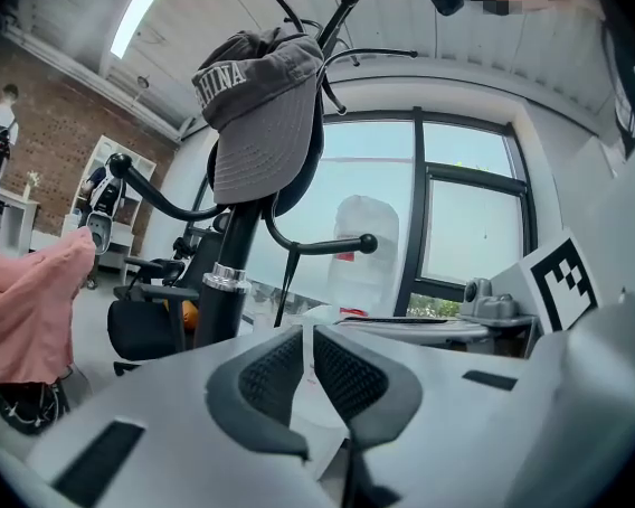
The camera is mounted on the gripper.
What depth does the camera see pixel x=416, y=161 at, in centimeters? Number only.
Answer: 105.0
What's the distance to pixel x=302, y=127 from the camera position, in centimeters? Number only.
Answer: 12.7
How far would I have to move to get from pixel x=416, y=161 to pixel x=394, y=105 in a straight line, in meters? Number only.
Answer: 0.670
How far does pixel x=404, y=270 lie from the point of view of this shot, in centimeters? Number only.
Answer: 99.0
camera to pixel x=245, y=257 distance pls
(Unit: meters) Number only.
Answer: 0.169
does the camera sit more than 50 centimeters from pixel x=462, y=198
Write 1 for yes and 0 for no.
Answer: 1
